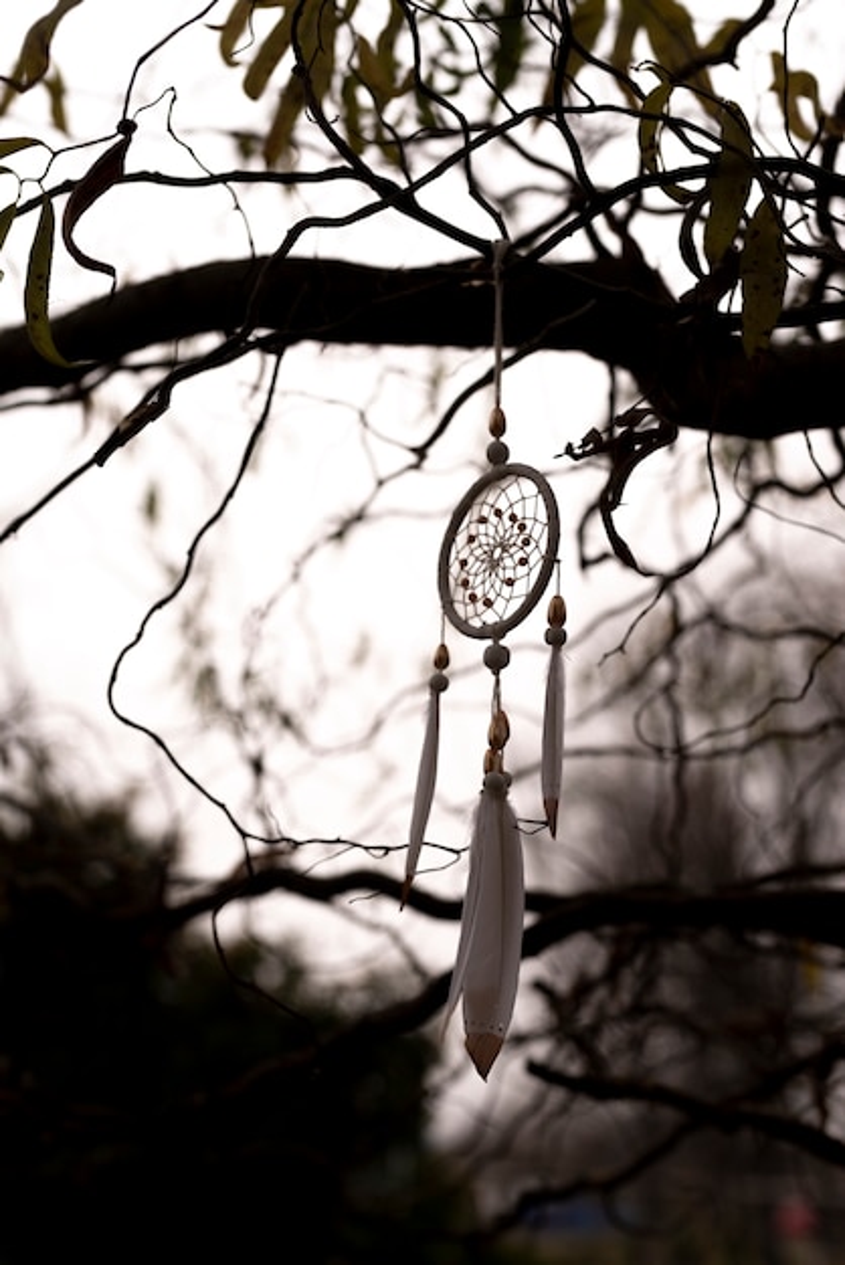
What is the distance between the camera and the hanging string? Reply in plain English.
Roughly 1.32 meters from the viewpoint.
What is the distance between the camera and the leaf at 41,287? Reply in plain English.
Roughly 1.25 meters from the viewpoint.
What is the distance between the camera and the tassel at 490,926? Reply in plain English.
Roughly 1.16 meters from the viewpoint.
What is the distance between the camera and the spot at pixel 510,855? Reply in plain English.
Roughly 1.18 meters from the viewpoint.
